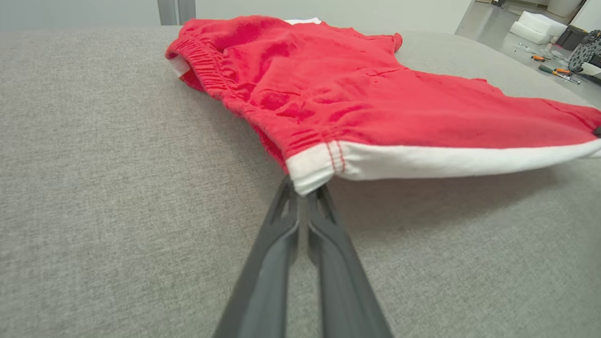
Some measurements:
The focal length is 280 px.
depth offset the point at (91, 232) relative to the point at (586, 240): -7.8cm
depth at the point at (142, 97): 20.0cm
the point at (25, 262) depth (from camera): 11.3cm
